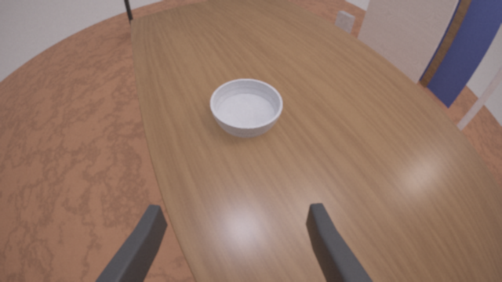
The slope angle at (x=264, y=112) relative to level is 0°.
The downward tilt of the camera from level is 54°.
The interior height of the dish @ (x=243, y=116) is 2.7 centimeters.
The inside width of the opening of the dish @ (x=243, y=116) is 10.6 centimeters.
